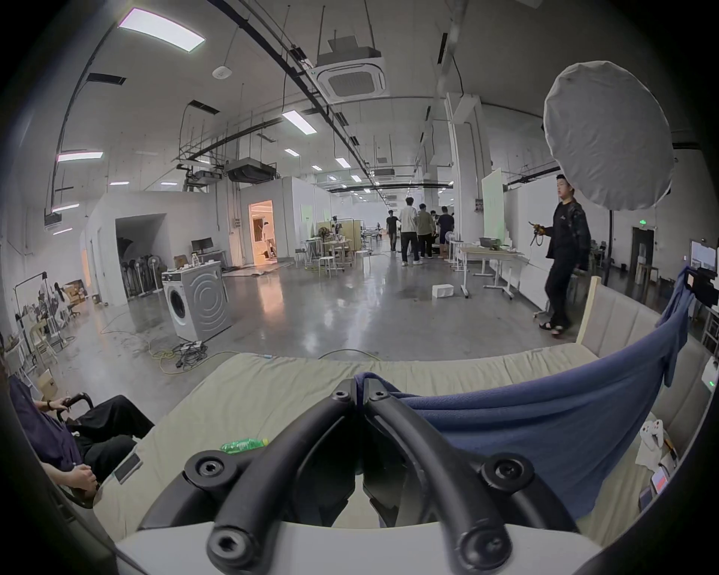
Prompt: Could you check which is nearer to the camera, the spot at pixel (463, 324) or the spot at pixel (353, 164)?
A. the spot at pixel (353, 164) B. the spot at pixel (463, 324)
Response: B.

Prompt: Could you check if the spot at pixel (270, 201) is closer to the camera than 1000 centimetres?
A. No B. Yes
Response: B.

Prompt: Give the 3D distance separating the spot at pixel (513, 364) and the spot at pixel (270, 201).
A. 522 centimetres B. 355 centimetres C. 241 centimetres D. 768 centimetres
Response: D.

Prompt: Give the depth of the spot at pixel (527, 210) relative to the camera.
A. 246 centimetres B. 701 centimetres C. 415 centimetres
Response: A.

